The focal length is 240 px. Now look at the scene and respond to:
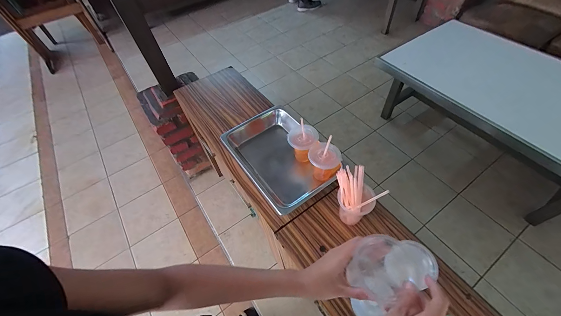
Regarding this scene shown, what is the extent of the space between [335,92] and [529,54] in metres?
1.059

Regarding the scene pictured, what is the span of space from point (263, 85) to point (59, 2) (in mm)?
1538

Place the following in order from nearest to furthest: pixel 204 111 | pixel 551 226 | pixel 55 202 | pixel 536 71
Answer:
pixel 204 111 → pixel 551 226 → pixel 536 71 → pixel 55 202

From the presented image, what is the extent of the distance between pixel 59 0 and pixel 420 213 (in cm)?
272.9

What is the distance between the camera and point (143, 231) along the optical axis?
1.392m

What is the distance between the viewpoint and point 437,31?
1348 millimetres

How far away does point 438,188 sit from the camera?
1.336 metres

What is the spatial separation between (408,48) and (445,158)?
680 mm

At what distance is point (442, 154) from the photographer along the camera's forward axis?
1458 mm

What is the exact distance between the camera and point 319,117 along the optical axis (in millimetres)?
1693

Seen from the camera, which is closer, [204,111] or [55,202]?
[204,111]

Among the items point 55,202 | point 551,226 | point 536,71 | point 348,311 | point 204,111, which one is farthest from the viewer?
point 55,202

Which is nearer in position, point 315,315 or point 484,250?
point 315,315

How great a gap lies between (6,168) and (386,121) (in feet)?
8.146

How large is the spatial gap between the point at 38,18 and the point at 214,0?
1.413m

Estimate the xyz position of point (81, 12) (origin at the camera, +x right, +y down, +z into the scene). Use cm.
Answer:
(-153.7, -111.8, 187.5)

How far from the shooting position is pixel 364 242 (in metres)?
0.347

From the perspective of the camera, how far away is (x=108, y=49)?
2105 millimetres

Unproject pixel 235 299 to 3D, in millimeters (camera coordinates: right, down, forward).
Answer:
(-71, 222, 380)

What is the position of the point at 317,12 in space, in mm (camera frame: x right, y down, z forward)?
(387, -1492, 2481)

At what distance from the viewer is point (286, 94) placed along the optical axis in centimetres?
185.4

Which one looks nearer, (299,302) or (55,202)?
(299,302)

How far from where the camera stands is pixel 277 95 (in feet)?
6.003
